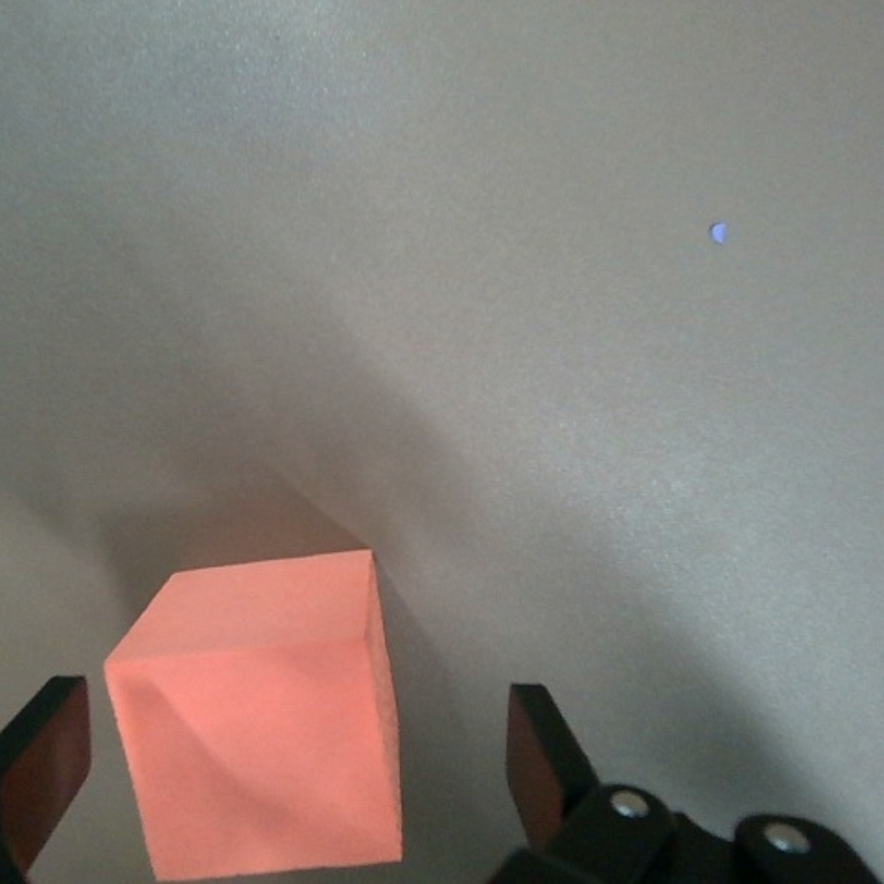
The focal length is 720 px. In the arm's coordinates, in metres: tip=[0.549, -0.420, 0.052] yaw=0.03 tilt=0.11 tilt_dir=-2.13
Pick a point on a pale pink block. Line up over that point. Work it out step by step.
Pale pink block: at (251, 680)
Spot straight below the gripper: (299, 719)
Gap right in the picture ≈ -0.011 m
Gap up in the picture ≈ 0.010 m
Picture right, in the arm's axes = (cos(yaw), sin(yaw)) = (cos(0.03), sin(0.03)) = (1.000, 0.030)
Picture up, in the arm's axes = (-sin(yaw), cos(yaw)) = (-0.030, 1.000)
Move = gap right × picture right + gap up × picture up = -0.011 × (1.000, 0.030) + 0.010 × (-0.030, 1.000) = (-0.011, 0.010) m
New position = tip + move = (0.549, -0.420) + (-0.011, 0.010) = (0.538, -0.410) m
Length of the move = √((-0.011)² + 0.010²) = 0.015 m
Lined up before the move (within 0.02 m)? 0.015 < 0.02, so yes
